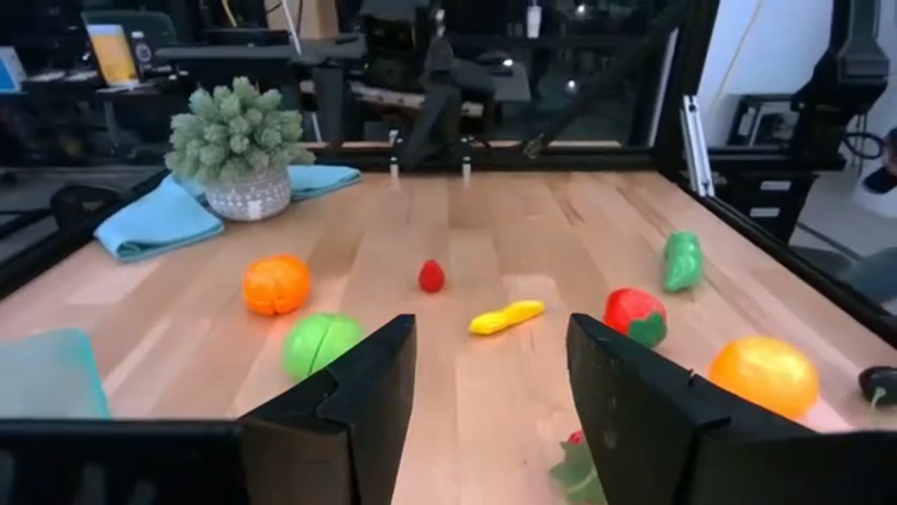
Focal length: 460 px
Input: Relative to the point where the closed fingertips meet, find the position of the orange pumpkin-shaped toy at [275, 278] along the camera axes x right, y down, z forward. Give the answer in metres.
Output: (-0.149, -0.002, 0.245)
